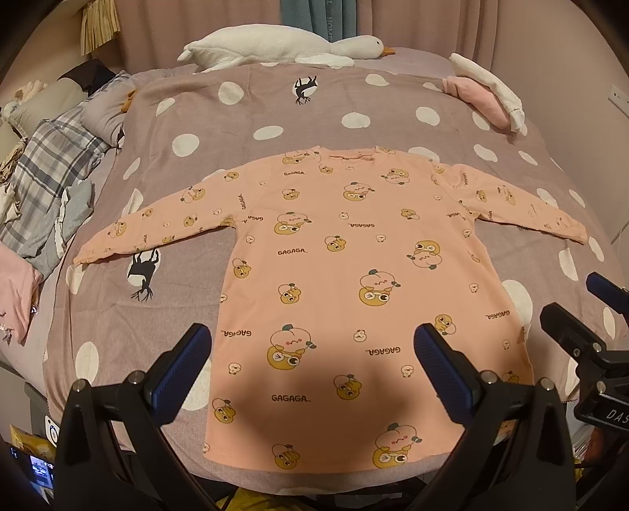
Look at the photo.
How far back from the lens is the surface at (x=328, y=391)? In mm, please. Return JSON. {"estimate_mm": 193}
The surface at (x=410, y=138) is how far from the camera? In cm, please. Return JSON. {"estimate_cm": 44.0}
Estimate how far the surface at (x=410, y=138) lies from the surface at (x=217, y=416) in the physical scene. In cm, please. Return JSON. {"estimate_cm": 56.3}
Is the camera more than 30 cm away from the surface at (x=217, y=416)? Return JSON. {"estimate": false}
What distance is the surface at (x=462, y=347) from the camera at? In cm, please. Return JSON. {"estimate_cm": 20.6}
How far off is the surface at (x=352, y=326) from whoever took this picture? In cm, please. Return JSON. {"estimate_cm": 22.9}
